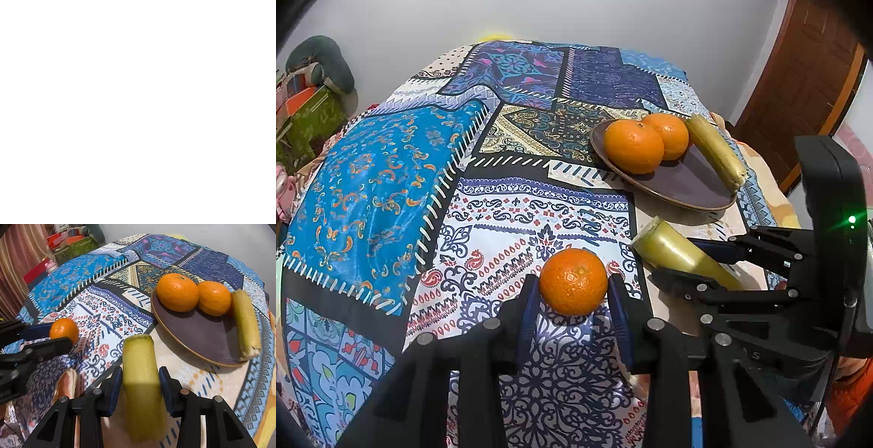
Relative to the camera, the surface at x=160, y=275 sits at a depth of ten inches.
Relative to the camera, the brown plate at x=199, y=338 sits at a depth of five inches.
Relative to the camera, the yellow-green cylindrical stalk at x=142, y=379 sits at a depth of four inches.
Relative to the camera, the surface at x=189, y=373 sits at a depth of five inches.
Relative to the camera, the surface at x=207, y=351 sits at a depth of five inches.
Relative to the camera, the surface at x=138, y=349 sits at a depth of four inches.
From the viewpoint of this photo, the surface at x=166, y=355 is five inches away.
